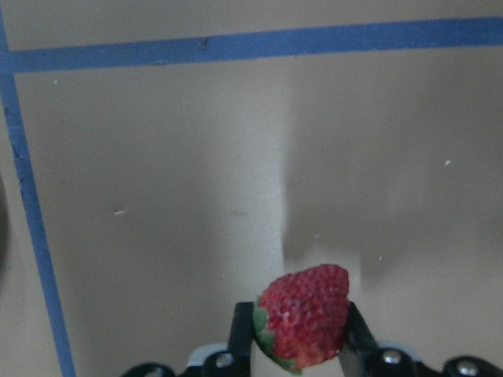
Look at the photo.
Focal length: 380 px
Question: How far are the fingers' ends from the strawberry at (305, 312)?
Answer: 3.1 cm

